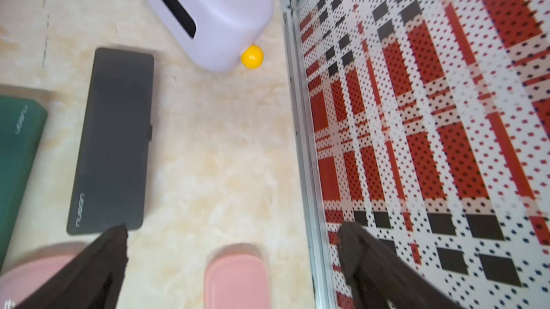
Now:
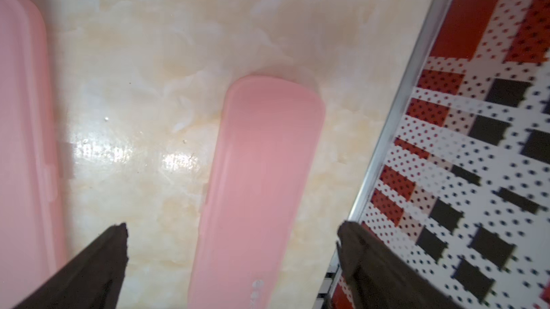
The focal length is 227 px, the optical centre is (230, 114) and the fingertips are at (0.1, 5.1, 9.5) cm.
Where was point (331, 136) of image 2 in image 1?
[279, 284]
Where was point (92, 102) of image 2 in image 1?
out of view
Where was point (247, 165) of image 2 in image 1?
out of view
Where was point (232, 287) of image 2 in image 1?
out of view
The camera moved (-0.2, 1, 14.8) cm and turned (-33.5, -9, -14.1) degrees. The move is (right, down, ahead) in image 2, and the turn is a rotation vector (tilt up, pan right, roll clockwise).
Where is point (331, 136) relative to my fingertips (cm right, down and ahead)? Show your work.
Match in image 1: (279, 284)
Lens distortion: small, but non-square pixels can throw off triangulation
Depth: about 19.4 cm
Right of the camera = (x - centre x) * depth / focal length = (331 - 230) * 19.4 / 227 = 8.6 cm
Down from the camera = (y - centre y) * depth / focal length = (136 - 114) * 19.4 / 227 = 1.9 cm
From the fingertips = (right, down, depth) - fingertips = (8.6, 1.9, 19.4) - (0.1, 5.1, 9.5) = (8.5, -3.2, 9.9) cm
Between the fingers? no
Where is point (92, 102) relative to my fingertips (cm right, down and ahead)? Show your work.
Match in image 1: out of view, so can't triangulate
Depth: about 15.4 cm
Right of the camera = (x - centre x) * depth / focal length = (92 - 230) * 15.4 / 227 = -9.4 cm
Down from the camera = (y - centre y) * depth / focal length = (102 - 114) * 15.4 / 227 = -0.8 cm
From the fingertips = (right, down, depth) - fingertips = (-9.4, -0.8, 15.4) - (0.1, 5.1, 9.5) = (-9.5, -5.9, 5.9) cm
Between the fingers? no
